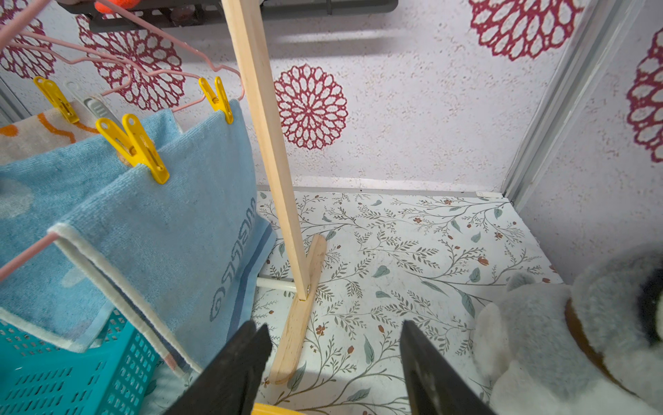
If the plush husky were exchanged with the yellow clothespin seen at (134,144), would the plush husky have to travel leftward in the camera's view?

Yes

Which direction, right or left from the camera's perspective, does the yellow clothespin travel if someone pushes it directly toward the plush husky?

Right

